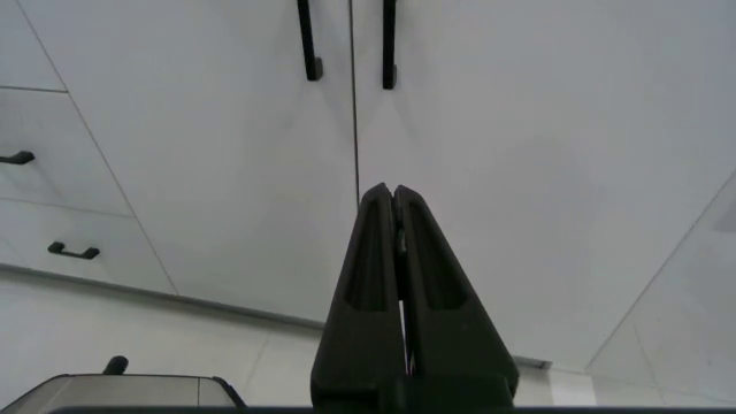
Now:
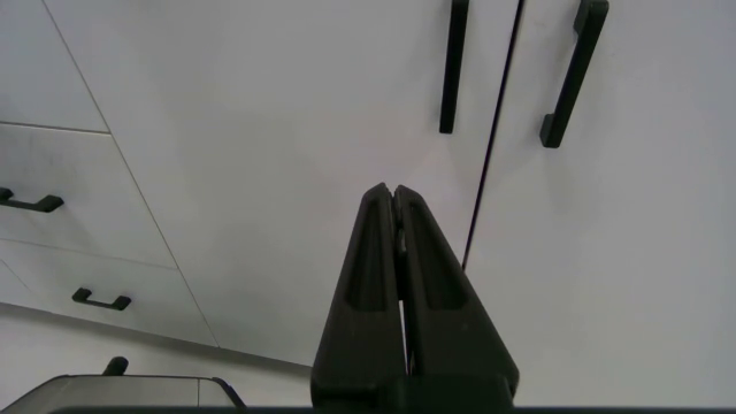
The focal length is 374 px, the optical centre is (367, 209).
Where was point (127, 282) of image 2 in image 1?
[93, 233]
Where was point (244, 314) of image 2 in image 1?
[194, 258]
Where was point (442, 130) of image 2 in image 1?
[309, 78]
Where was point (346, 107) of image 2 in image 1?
[242, 63]
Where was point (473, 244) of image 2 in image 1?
[358, 178]
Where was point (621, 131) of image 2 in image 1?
[440, 76]
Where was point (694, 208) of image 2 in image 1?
[509, 139]
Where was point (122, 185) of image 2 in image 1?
[81, 139]
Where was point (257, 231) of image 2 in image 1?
[193, 176]
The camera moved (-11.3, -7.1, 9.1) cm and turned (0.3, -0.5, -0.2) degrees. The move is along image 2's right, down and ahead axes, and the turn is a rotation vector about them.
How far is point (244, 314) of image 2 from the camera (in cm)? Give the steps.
In image 1: (194, 258)
Lens distortion: small
With the camera's turn undone = (194, 258) rotated by (-0.3, 0.5, 0.2) degrees = (198, 259)
Shift in y = 259 - 314 = -55 px
Pixels from centre = 259 - 209 = 50 px
Depth = (focal length * move down - pixels from centre * move ahead) / shift = (374 * (-7.1) - 50 * 9.1) / (-55) = (-2655.4 - 455) / (-55) = -3110.4 / (-55) = 56.6 cm
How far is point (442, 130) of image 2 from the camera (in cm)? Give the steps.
In image 1: (309, 78)
Lens distortion: small
With the camera's turn undone = (309, 78) rotated by (-0.3, 0.5, 0.2) degrees = (313, 80)
Shift in x = 313 - 442 = -129 px
Pixels from centre = 313 - 367 = -54 px
Depth = (focal length * move right - pixels from centre * move ahead) / shift = (374 * (-11.3) - (-54) * 9.1) / (-129) = (-4226.2 - (-491.4)) / (-129) = -3734.8 / (-129) = 29.0 cm
